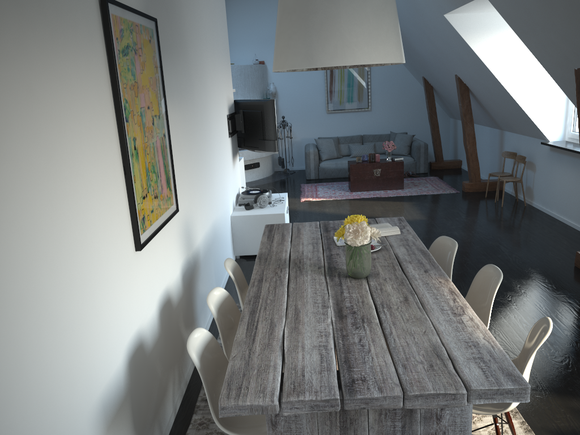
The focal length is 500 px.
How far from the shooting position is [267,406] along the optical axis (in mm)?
1820

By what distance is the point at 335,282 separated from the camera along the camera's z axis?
9.31ft

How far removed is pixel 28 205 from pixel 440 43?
22.4ft

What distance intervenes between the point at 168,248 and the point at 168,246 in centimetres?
1

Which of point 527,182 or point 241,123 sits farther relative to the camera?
point 527,182

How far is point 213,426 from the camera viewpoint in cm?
289

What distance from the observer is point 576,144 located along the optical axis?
6182mm

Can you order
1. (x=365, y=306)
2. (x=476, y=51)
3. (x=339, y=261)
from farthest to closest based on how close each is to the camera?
1. (x=476, y=51)
2. (x=339, y=261)
3. (x=365, y=306)

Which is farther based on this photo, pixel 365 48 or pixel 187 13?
pixel 187 13

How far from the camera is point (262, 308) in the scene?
2.57 meters

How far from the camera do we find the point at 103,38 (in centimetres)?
224

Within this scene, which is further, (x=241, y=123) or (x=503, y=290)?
(x=241, y=123)

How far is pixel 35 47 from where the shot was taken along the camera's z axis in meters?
1.66

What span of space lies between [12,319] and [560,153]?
6497 mm

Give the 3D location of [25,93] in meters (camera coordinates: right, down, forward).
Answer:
(-0.84, -0.39, 1.59)

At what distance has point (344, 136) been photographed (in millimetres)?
11119

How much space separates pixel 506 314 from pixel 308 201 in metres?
4.61

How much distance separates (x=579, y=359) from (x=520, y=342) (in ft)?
1.24

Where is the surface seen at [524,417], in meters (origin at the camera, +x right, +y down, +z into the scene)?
(1.32, 1.12, 2.82)

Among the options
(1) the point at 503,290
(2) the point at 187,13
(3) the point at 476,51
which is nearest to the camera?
(2) the point at 187,13

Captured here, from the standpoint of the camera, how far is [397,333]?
2.24m

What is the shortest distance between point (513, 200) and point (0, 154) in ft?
24.1

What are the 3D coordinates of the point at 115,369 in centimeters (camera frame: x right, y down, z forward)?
(-76, 66, 218)
